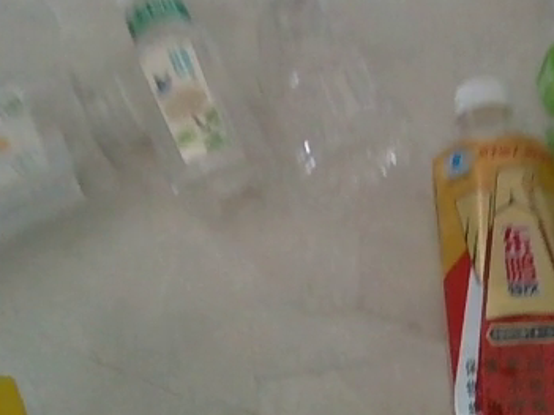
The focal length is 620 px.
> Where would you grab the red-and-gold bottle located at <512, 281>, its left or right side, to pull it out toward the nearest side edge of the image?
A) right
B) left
A
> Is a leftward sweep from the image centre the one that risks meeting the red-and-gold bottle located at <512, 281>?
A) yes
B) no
B
